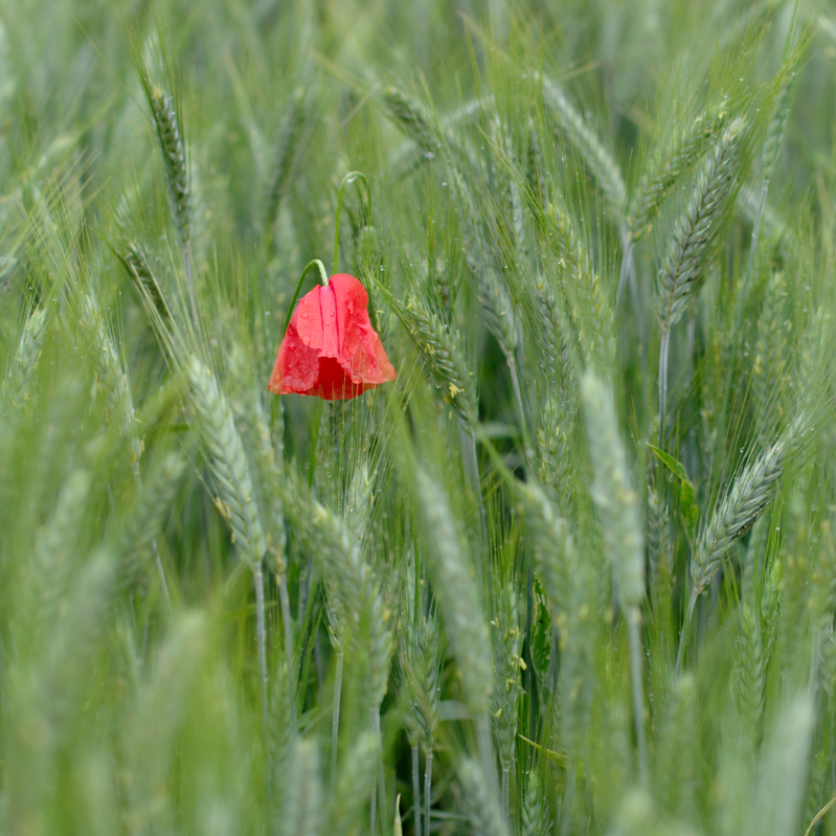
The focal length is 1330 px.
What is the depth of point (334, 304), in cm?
57.2
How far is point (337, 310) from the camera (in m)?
0.571
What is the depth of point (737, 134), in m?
0.607
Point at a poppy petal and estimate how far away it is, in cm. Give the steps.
Pixel: (359, 335)
Opposite edges: (341, 274), (373, 385)
Span in pixels = √((373 − 341)² + (385 − 274)²) = 116 px
Actual span ≈ 4.9 cm
Depth = focal length × actual span / span in pixels = 1330 × 4.9 / 116 = 56.2 cm
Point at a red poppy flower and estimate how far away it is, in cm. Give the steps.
Pixel: (331, 345)
Opposite edges: (310, 393), (358, 279)
Span in pixels = √((358 − 310)² + (393 − 279)²) = 124 px
Actual span ≈ 5.2 cm
Depth = focal length × actual span / span in pixels = 1330 × 5.2 / 124 = 55.8 cm
